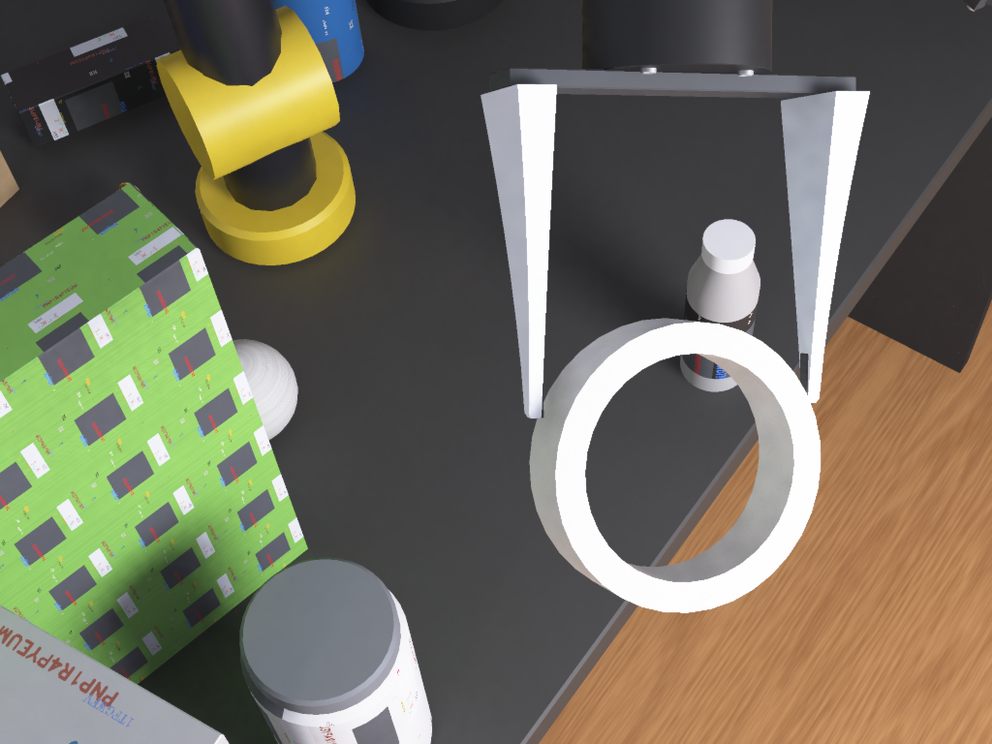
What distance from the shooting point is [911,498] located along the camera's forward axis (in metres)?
1.576

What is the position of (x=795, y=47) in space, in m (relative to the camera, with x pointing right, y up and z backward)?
(0.226, 0.244, -1.094)

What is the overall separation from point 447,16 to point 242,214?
9.65 inches

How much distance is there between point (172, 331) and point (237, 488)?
0.147 metres

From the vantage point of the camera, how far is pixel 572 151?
1.049 m

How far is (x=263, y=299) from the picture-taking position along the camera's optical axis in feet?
3.249

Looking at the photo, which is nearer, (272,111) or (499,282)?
(272,111)

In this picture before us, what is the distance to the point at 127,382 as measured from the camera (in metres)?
0.661

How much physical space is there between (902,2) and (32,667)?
82.0 centimetres

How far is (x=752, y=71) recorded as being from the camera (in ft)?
1.525

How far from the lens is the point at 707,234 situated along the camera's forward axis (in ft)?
2.746

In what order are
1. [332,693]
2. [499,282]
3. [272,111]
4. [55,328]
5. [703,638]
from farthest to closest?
[703,638] > [499,282] > [272,111] > [332,693] > [55,328]

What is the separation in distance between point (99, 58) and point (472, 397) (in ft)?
1.303

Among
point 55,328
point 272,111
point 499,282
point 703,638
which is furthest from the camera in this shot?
point 703,638

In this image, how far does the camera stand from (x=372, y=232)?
3.340 feet

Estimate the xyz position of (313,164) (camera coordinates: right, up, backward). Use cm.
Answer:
(-12.5, 14.2, -99.1)

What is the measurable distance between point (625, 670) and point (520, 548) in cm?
65.2

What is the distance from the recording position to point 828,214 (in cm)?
48.5

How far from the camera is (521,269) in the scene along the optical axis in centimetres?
46.1

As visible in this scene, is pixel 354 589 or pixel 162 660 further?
pixel 162 660

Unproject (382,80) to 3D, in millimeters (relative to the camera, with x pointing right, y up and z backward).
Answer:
(-86, 220, -1099)

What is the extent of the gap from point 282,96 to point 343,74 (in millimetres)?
192
